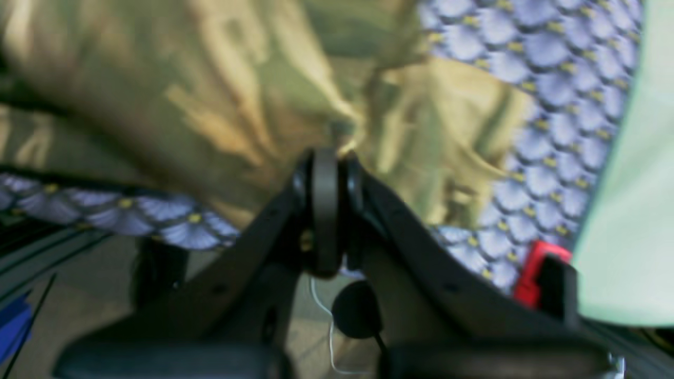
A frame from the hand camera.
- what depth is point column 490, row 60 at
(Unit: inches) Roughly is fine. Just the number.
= 8
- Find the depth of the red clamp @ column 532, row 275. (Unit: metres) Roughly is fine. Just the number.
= 0.23
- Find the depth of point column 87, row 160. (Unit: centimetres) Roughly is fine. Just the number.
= 15
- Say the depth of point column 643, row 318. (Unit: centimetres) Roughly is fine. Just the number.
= 27
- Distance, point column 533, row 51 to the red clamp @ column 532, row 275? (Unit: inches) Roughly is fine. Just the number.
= 7
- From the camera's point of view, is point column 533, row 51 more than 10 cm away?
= yes
